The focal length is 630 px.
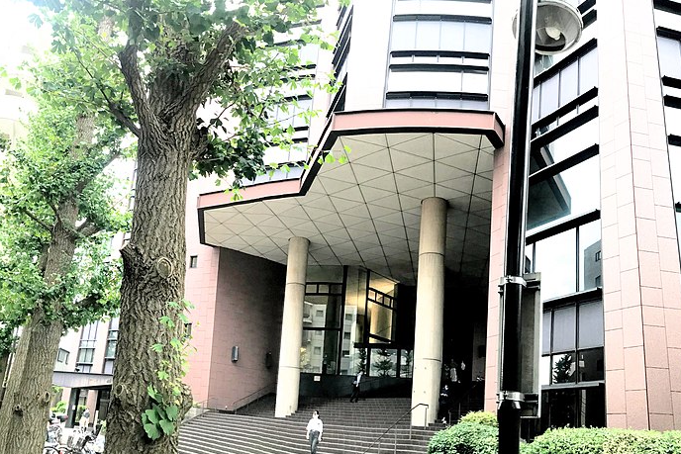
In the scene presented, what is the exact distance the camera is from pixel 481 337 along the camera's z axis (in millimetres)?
34896

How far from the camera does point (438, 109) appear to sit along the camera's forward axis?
16717mm

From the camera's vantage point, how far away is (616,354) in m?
12.1

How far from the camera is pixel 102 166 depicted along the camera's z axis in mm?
12479

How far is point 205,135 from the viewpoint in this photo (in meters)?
6.09

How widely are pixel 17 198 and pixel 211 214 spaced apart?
1330 centimetres

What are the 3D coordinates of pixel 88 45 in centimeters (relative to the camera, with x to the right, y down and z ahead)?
(-261, -189, 656)

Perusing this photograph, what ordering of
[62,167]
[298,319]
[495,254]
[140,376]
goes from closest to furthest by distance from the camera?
[140,376]
[62,167]
[495,254]
[298,319]

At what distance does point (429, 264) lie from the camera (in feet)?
65.3

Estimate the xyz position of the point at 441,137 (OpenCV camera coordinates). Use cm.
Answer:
(279, -245, 1712)

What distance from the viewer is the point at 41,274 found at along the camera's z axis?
43.8ft

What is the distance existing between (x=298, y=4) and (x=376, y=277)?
2611 cm

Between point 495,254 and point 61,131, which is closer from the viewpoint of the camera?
point 61,131

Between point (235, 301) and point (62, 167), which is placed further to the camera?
point (235, 301)

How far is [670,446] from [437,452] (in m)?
5.58

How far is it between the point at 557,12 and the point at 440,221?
651 inches

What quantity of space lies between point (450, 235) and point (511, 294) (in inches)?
842

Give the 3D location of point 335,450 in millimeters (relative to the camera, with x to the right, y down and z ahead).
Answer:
(-154, 6591, 18621)

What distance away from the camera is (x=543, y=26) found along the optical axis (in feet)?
13.6

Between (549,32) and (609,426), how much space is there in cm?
987

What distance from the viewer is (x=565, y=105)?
15.6 m

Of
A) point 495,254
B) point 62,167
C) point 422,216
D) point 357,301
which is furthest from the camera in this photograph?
point 357,301

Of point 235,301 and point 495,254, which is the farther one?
point 235,301
